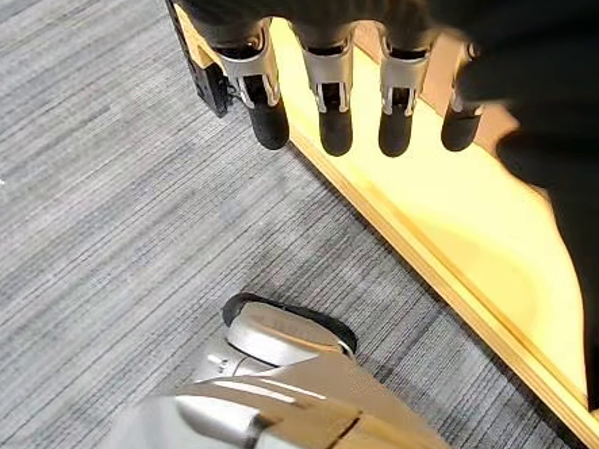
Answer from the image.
Prompt: Depth estimate for the point at (360, 426), please. I need it in cm. A rough figure will do. Digits only.
Response: 17

Prompt: Tell me whether the point at (409, 61) is closer to the camera than the point at (348, 280). Answer yes or no.
Response: yes

Prompt: Is it the case that the point at (423, 410) is closer to the camera than the point at (579, 346)? Answer yes or no.
Response: no

